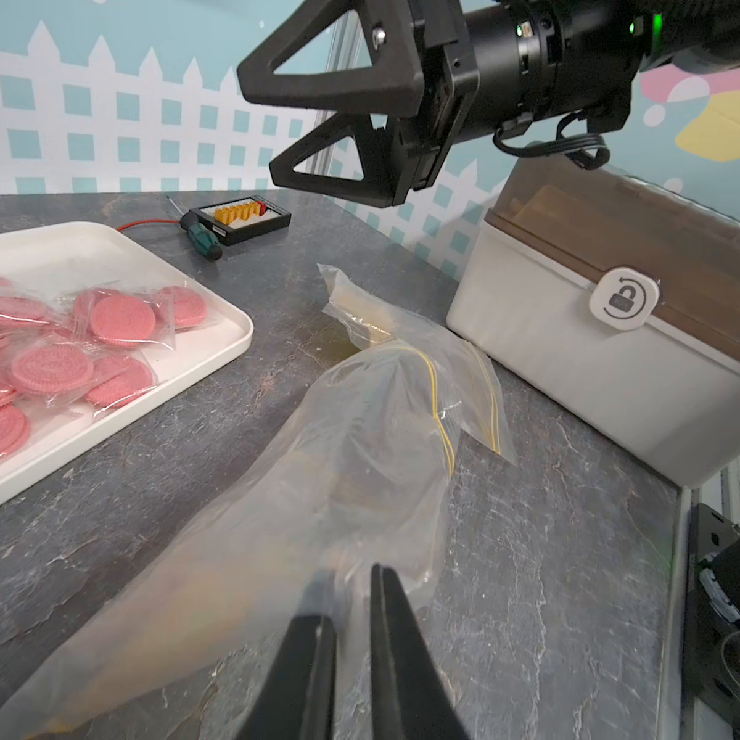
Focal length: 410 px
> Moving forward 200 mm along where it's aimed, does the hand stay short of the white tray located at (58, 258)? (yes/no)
yes
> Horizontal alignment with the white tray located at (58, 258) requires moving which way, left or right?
left
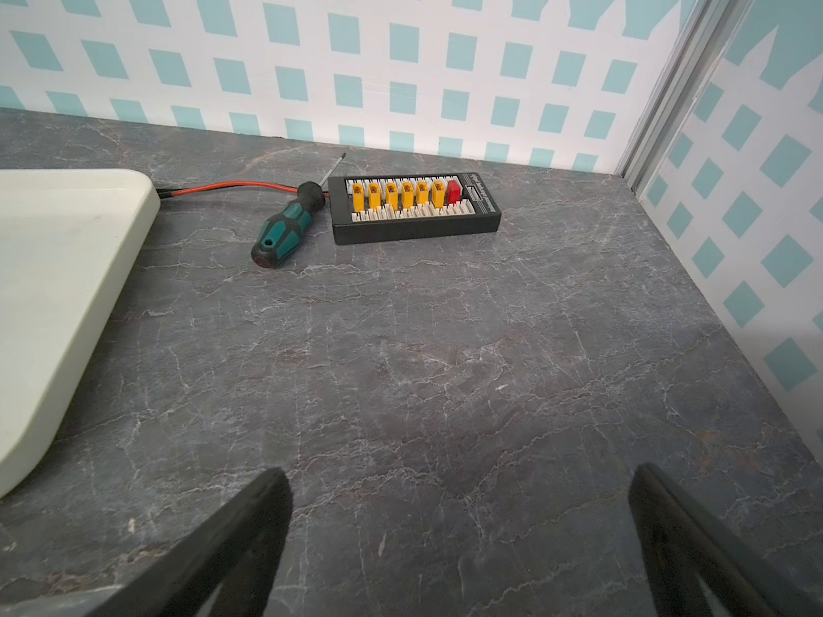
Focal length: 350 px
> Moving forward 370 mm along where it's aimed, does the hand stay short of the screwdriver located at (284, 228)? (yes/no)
no
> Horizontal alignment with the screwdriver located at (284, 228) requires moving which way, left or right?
left
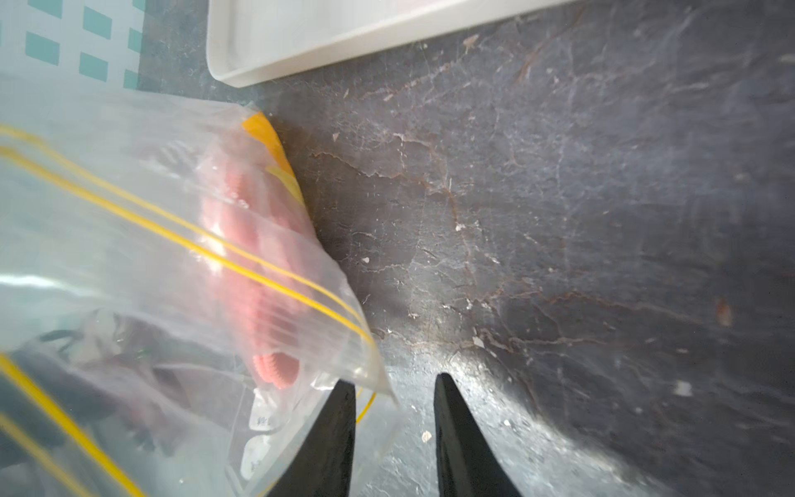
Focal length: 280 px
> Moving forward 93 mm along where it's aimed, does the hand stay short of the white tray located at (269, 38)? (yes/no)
yes
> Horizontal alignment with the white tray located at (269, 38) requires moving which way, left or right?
left
